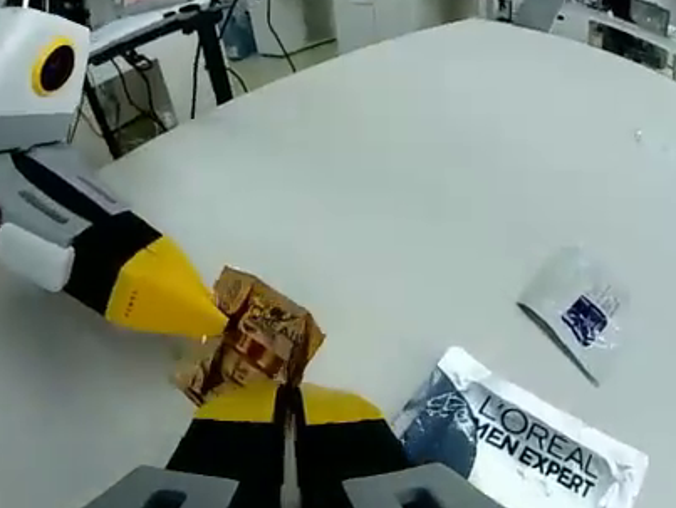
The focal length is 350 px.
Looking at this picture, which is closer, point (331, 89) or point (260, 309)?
point (260, 309)

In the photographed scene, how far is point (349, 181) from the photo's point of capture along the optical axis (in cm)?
24.5

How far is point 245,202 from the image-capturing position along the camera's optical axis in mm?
239

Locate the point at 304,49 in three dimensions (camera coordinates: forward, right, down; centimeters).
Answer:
(319.4, -29.4, -208.5)

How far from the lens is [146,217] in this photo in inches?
9.31

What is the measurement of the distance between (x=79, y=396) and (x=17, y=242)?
9.3 cm

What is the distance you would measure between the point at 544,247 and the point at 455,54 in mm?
436

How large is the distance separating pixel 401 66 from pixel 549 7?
1613 millimetres

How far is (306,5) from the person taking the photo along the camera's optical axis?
2896mm

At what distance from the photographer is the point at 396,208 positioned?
22.0cm

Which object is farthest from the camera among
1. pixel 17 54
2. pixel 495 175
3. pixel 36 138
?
pixel 495 175

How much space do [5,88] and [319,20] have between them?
3784 millimetres

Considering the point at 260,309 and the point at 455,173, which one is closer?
the point at 260,309

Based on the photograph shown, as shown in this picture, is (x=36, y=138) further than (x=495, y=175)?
No

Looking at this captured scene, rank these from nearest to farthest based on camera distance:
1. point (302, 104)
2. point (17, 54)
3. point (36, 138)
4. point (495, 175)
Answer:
point (17, 54)
point (36, 138)
point (495, 175)
point (302, 104)

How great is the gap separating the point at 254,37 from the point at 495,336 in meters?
3.83

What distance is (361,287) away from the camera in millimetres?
179

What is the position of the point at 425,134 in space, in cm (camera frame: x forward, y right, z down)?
(28.9, 7.7, -10.1)

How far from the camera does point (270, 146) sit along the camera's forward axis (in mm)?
294

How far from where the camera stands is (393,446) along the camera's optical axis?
75 millimetres

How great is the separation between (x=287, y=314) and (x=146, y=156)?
0.27 meters

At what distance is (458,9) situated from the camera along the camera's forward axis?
81.84 inches

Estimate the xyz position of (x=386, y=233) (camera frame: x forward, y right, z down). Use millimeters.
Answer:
(205, 28, -11)
